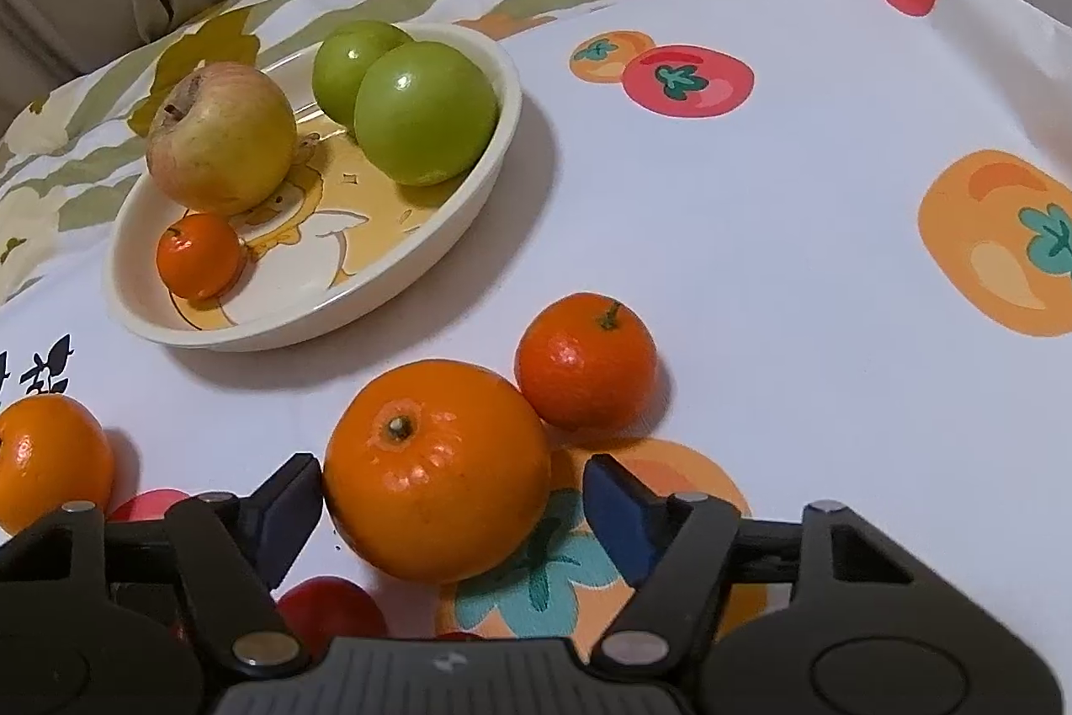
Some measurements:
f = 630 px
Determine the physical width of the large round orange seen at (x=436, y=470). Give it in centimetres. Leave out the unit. 5
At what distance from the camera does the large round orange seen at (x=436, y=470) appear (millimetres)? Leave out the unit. 123
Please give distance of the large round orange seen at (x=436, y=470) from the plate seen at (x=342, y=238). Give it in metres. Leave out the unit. 0.15
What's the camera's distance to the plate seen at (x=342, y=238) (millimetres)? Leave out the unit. 253
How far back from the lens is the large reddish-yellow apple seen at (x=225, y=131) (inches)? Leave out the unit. 10
